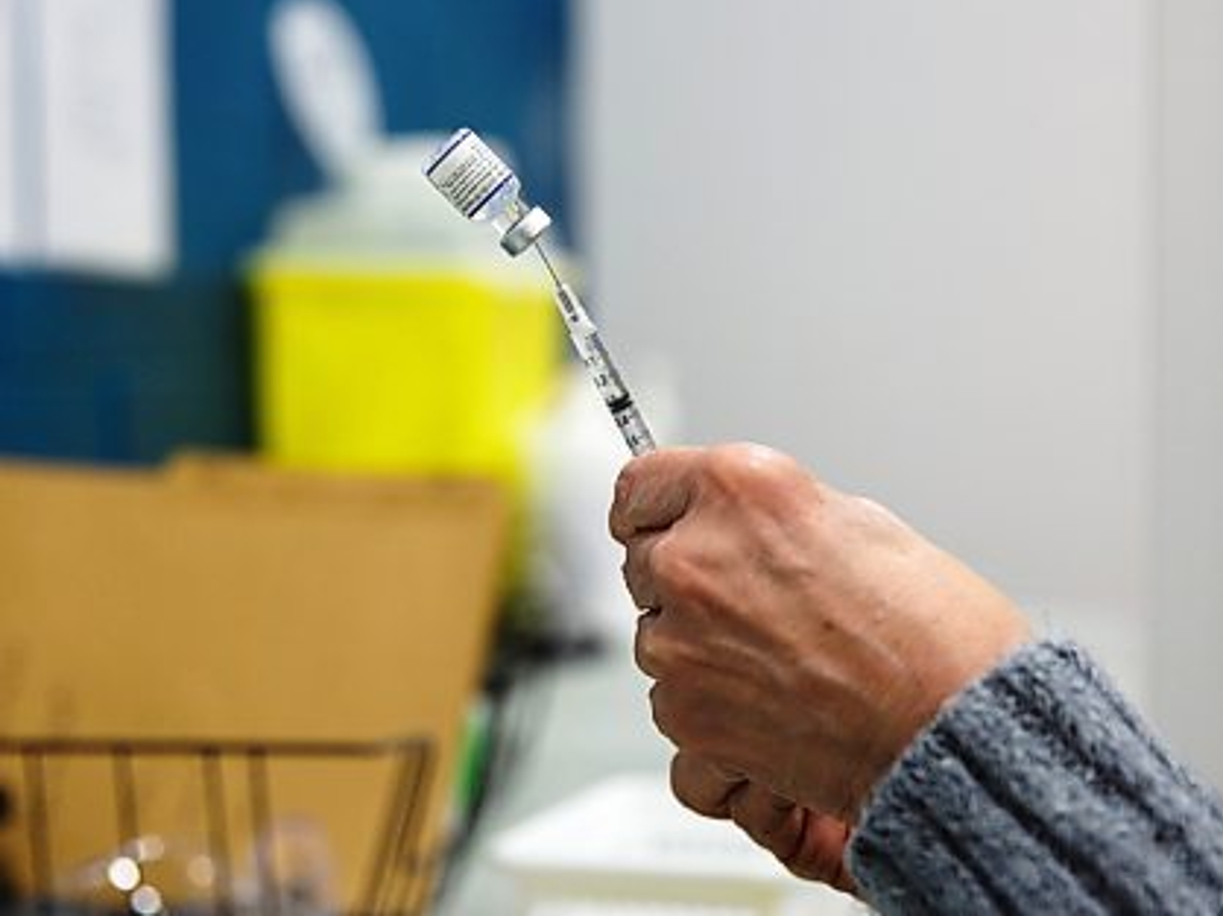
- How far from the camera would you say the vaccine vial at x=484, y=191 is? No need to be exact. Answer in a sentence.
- The vaccine vial at x=484, y=191 lies at roughly 33 inches from the camera.
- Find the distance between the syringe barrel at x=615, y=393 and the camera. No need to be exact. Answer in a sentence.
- The syringe barrel at x=615, y=393 is at a depth of 34 inches.
